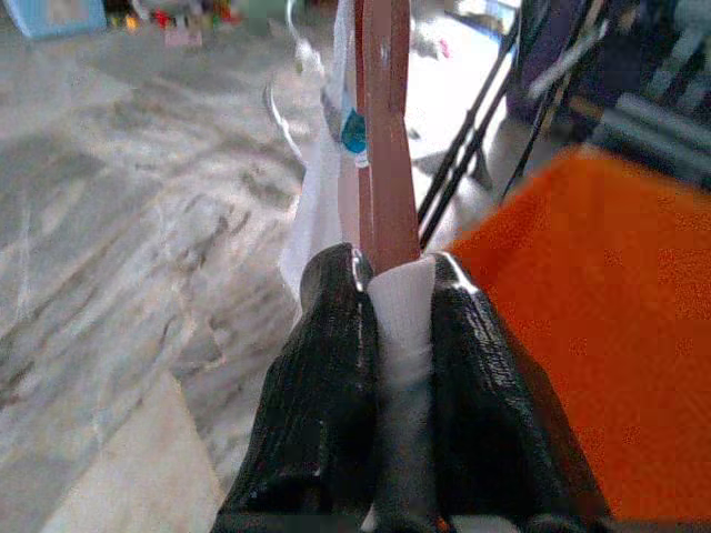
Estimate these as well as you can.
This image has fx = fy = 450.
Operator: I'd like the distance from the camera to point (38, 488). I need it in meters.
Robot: ~0.726 m
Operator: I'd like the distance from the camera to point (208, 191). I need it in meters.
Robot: ~1.188 m
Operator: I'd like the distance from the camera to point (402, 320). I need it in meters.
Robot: ~0.072 m
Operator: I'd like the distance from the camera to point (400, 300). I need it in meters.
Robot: ~0.074 m
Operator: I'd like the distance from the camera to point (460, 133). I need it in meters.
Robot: ~0.711 m
